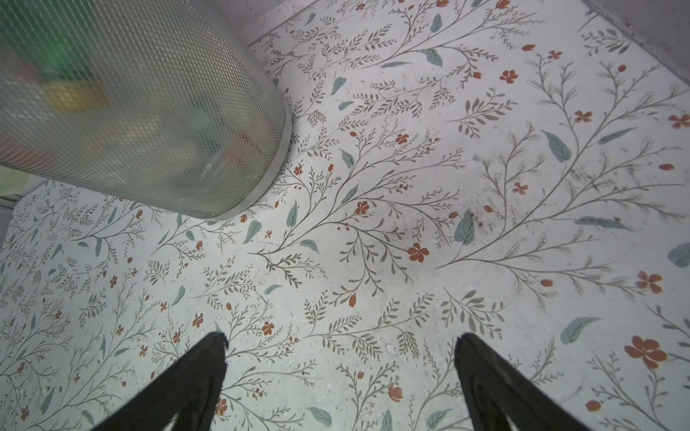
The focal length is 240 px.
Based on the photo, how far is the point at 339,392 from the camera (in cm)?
22.4

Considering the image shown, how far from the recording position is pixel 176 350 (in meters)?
0.299

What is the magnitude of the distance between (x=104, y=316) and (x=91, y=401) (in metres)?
0.101

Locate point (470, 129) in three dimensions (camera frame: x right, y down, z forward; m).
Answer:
(0.138, -0.081, 0.260)

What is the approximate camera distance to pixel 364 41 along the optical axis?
1.178 feet

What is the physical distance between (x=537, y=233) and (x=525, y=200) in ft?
0.095

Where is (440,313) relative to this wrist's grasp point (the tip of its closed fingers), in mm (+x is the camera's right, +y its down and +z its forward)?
(89, 36, 122)

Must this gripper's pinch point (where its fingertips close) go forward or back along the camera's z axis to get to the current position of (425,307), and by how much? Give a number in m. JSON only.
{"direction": "forward", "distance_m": 0.127}

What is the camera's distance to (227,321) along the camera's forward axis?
0.945 ft

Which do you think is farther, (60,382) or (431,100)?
(60,382)

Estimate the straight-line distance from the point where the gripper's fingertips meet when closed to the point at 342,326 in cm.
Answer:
15.9

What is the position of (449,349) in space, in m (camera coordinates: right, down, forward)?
(0.091, 0.112, 0.206)

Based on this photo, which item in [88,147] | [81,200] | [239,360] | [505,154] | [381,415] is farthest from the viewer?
[81,200]

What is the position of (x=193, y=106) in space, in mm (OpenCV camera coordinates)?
(-125, -81, 201)

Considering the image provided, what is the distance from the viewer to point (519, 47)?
0.271 m

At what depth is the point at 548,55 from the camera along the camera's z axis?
257 mm

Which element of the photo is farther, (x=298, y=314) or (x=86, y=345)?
(x=86, y=345)

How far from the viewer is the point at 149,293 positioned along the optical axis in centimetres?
34.4

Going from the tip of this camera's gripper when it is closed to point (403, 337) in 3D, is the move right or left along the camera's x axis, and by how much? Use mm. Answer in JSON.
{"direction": "right", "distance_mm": 56}

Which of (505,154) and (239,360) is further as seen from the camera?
(239,360)

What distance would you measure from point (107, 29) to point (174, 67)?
3.7 cm

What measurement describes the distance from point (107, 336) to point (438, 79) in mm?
559

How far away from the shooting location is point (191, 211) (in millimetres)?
304

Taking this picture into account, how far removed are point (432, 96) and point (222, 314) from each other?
353mm

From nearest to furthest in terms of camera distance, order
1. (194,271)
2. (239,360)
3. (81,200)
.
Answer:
1. (239,360)
2. (194,271)
3. (81,200)

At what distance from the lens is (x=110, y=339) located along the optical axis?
343 millimetres

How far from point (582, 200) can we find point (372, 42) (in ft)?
1.019
